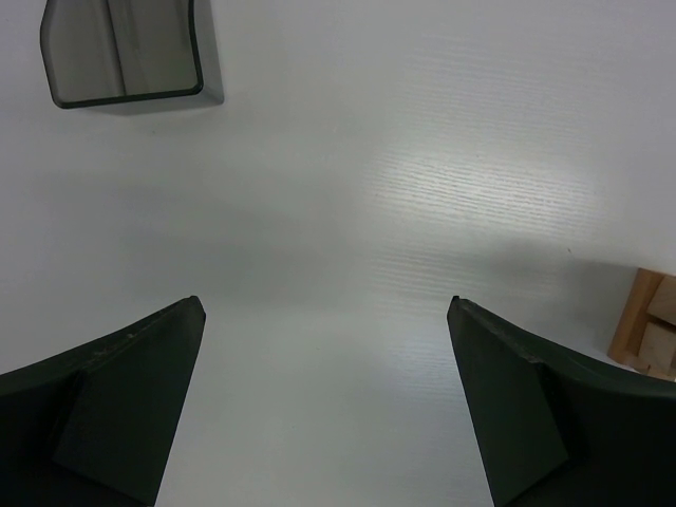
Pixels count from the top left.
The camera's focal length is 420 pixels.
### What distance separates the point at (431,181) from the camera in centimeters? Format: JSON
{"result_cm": 29.4}

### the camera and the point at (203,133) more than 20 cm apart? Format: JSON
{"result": true}

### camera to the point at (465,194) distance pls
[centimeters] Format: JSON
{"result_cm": 29.7}

